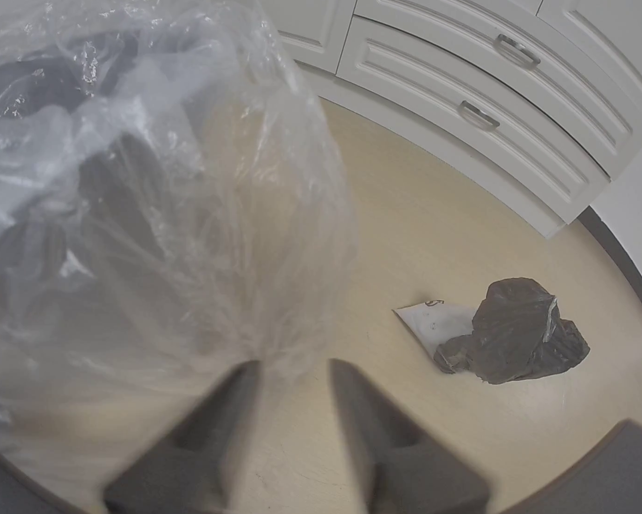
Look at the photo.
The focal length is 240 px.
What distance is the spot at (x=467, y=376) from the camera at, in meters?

About 0.282 m

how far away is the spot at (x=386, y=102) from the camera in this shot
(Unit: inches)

About 23.0 in

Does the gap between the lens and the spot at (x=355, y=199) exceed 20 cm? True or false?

True

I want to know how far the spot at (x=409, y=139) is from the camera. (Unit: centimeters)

About 63.0 cm

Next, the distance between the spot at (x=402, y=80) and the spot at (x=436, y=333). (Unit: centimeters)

About 60.2 cm

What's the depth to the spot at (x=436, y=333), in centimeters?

About 26.4 cm

